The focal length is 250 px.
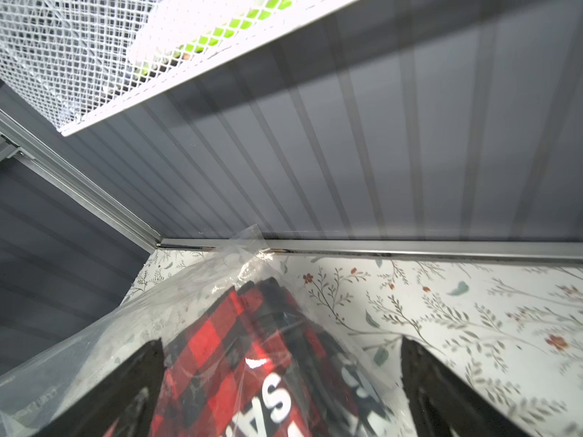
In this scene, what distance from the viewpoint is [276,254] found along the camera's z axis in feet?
1.624

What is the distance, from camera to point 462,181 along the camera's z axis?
0.306m

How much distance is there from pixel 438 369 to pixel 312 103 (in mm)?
259

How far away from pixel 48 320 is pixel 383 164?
29.11 inches

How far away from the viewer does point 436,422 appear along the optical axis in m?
0.076

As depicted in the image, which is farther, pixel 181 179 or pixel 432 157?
pixel 181 179

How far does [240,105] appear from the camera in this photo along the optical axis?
303 millimetres

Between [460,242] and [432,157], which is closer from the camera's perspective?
[432,157]

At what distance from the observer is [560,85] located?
8.23 inches

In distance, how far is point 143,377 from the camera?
8.6 centimetres

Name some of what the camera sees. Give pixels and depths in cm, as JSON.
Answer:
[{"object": "bagged shirt", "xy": [233, 359], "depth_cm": 27.3}]

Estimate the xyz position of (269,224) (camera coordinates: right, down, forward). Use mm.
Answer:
(-46, 11, 497)

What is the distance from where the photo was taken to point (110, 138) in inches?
16.52

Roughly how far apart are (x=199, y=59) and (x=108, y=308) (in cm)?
70.8

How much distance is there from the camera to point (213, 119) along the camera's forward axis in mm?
330

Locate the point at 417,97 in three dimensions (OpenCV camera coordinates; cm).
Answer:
(12.4, -11.1, 24.3)

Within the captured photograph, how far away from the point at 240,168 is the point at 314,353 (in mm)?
266

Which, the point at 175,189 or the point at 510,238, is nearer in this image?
the point at 510,238
